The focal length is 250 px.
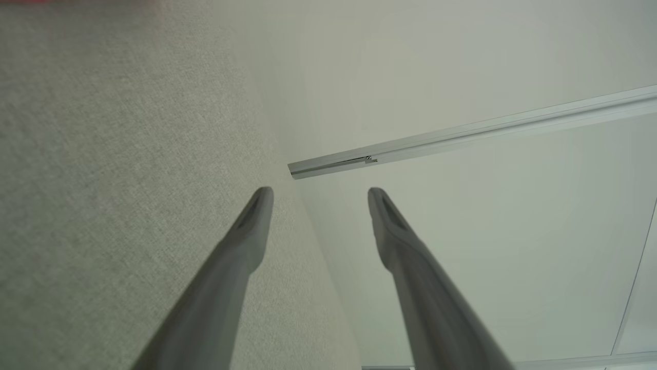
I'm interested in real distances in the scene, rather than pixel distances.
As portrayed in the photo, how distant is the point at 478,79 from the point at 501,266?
2.129 feet

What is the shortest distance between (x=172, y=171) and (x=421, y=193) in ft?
2.318

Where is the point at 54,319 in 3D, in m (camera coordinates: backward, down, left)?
(-0.105, 0.065, 0.125)

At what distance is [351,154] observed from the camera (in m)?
0.719

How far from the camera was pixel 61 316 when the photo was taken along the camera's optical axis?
10.8 centimetres

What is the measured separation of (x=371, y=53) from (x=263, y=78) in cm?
27.5

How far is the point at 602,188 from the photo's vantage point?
27.62 inches

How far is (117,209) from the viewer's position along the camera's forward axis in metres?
0.142

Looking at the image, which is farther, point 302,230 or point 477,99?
point 477,99

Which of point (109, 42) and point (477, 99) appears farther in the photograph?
point (477, 99)

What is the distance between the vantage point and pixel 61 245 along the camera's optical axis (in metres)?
0.114

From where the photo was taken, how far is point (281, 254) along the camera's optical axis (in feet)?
1.033

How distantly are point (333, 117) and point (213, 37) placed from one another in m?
0.417

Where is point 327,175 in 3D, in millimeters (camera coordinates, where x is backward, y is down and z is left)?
(-767, -5, 2)

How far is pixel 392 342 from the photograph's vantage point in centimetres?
107.7

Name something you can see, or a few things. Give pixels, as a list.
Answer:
- garment (20, 1)

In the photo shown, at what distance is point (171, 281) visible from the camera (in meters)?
0.165

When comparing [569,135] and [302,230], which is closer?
[302,230]
